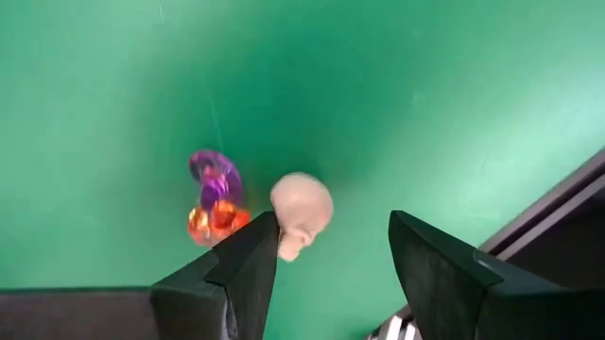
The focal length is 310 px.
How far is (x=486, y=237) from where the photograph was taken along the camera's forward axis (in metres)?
0.146

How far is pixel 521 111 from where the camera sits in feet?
0.381

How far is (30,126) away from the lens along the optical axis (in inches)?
3.51

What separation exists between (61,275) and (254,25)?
116mm

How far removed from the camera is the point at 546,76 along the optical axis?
11.0 centimetres

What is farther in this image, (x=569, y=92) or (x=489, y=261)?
(x=569, y=92)

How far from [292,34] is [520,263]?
154mm

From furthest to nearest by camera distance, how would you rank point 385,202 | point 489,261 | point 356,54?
point 385,202
point 356,54
point 489,261

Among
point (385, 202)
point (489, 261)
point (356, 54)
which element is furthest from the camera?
point (385, 202)

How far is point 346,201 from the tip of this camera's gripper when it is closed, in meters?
0.017

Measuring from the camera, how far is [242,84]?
0.094 metres

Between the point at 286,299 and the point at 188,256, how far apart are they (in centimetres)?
5.2

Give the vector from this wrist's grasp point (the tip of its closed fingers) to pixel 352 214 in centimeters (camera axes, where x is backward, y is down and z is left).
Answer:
(-1.7, -0.2, -0.9)

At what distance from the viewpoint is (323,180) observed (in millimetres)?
116

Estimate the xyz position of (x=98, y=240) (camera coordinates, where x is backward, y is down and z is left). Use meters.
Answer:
(-0.111, 0.025, 0.076)

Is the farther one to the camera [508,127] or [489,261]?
[508,127]

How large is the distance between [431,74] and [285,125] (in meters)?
0.053

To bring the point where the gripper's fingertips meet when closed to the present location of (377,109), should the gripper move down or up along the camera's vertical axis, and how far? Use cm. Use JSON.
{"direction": "up", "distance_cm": 4.1}

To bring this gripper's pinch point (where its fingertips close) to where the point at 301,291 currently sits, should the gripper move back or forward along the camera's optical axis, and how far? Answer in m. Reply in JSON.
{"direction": "forward", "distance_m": 0.035}

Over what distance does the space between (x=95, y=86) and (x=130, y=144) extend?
0.75 inches

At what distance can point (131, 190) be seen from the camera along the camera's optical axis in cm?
10.5

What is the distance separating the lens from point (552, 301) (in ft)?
0.142

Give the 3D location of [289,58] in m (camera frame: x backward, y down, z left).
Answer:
(-0.093, -0.035, 0.005)

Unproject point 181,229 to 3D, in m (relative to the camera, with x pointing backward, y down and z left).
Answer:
(-0.116, 0.022, 0.047)

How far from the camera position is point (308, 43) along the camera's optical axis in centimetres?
9.2

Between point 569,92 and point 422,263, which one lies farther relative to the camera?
point 569,92

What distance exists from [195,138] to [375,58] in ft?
0.210
